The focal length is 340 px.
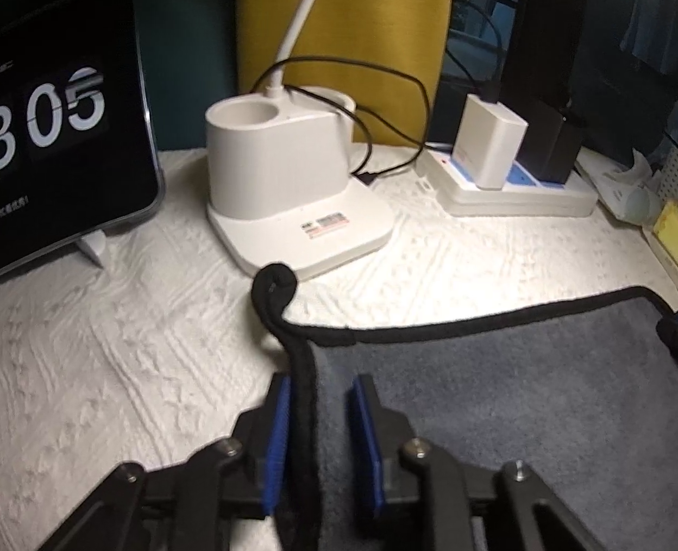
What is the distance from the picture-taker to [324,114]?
171 millimetres

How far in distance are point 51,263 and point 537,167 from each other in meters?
0.387

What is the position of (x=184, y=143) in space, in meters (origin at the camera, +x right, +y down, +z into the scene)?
(-0.132, -0.118, 0.254)

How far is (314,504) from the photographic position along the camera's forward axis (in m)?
0.091

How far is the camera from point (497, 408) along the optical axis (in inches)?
4.90

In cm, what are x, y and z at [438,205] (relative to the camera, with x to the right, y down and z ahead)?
(7.4, -5.2, 23.5)

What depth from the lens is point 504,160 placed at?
0.679ft

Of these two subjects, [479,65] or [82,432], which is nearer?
[82,432]

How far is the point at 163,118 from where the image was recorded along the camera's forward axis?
0.743 feet

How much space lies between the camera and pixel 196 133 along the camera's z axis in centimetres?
24.9

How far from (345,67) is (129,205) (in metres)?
0.174

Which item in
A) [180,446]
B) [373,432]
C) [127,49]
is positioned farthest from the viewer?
[127,49]

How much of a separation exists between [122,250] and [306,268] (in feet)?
0.387

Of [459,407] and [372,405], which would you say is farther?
[459,407]

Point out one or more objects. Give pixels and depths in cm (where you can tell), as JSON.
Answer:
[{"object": "grey towel", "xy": [511, 386], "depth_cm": 13.4}, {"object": "clock tablet", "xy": [11, 141]}]

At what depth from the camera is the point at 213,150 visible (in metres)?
0.166

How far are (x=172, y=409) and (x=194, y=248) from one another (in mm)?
98

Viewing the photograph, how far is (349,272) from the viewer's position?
18.1cm
